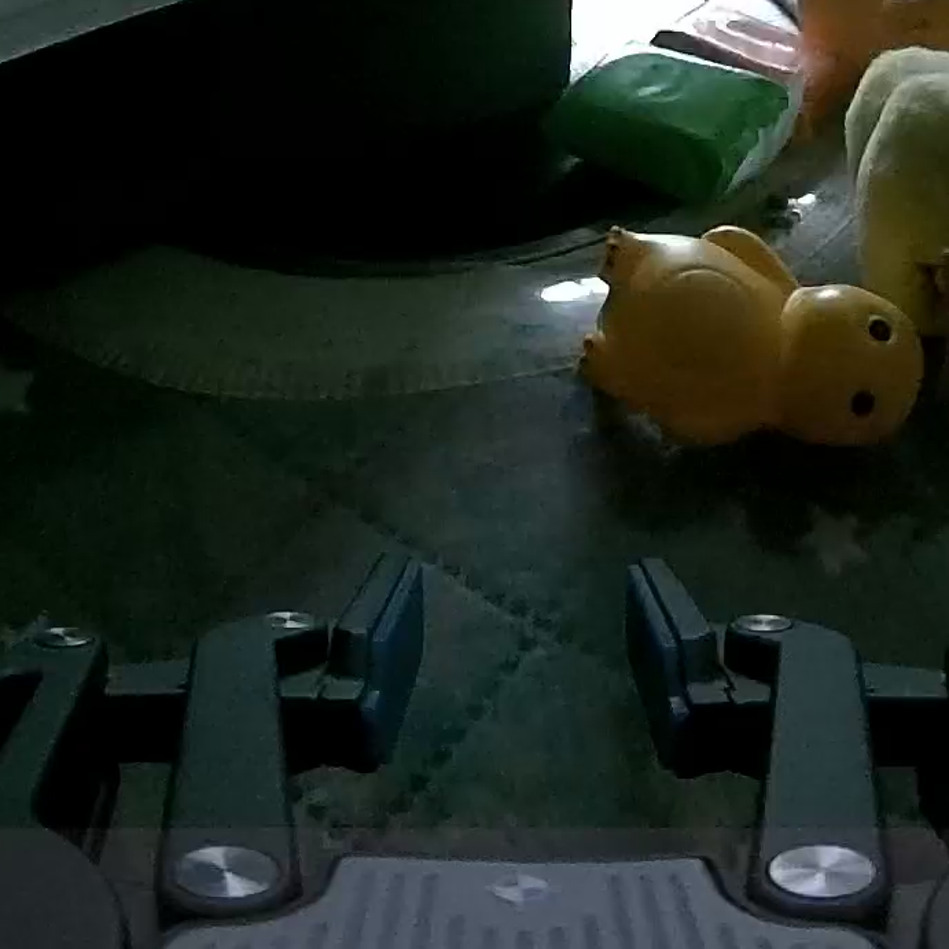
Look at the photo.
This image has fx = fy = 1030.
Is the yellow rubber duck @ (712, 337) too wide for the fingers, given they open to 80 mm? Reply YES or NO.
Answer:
NO
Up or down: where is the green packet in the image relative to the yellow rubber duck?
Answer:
up
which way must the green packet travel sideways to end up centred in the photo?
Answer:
left
